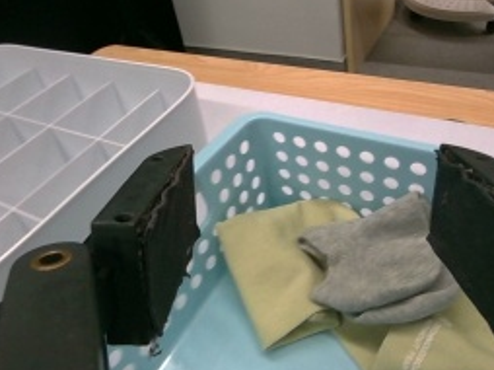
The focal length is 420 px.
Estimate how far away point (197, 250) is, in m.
0.252
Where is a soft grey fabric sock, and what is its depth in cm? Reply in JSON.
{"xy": [389, 285], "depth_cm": 22.5}
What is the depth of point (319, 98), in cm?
46.9
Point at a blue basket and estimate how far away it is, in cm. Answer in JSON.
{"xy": [281, 160], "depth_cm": 28.8}
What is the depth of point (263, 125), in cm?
27.7
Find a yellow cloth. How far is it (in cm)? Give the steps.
Location: (275, 275)
Opposite edges: (282, 207), (319, 330)
Span in pixels = √((319 - 282)² + (330 - 207)²) = 128 px
Physical span ≈ 7.9 cm
Distance = focal length · physical span / span in pixels = 420 · 7.9 / 128 = 25.9 cm
